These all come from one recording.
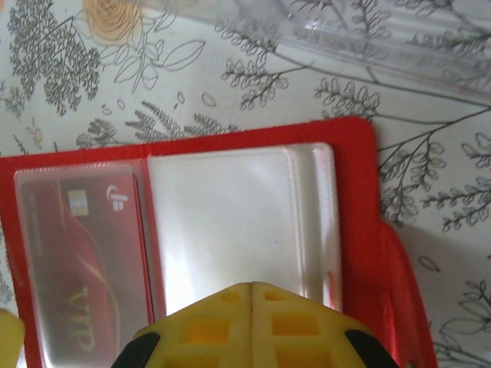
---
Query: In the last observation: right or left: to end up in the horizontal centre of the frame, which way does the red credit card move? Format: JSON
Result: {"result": "right"}
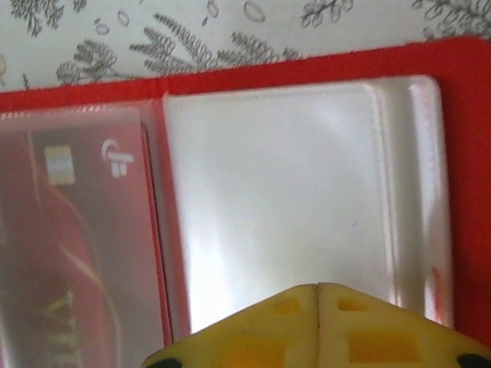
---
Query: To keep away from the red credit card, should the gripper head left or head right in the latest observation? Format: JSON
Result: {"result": "right"}
